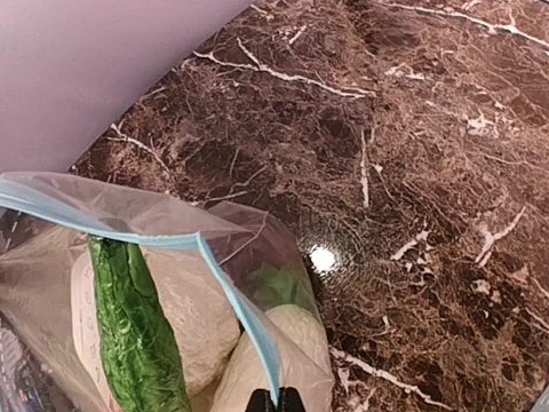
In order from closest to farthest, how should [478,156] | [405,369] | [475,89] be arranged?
[405,369]
[478,156]
[475,89]

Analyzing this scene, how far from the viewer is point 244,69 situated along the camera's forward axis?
0.48 m

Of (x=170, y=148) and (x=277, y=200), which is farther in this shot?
(x=170, y=148)

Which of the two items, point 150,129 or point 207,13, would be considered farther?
point 207,13

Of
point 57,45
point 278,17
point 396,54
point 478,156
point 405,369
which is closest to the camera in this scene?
point 405,369

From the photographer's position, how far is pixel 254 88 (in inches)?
18.14

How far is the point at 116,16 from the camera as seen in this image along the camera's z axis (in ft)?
1.55

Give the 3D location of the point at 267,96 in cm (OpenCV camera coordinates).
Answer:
(-0.9, -12.7, 44.6)

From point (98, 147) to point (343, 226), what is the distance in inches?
14.58

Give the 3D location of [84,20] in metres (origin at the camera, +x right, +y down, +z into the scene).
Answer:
(-0.258, -0.252, 0.448)

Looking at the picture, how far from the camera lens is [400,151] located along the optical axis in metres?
0.36

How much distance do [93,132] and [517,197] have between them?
0.56m

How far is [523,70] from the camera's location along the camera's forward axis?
34.9cm

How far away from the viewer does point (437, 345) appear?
10.66 inches

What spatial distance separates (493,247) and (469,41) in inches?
9.85

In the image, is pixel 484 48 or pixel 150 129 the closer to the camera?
pixel 484 48

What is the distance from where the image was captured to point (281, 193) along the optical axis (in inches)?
14.90

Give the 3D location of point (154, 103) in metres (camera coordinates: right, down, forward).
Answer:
(-0.166, -0.142, 0.515)

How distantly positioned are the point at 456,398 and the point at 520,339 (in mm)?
67

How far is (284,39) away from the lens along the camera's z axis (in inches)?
19.15

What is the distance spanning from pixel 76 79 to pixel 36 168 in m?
0.15

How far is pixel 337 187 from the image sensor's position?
362mm

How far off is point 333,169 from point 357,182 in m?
0.03
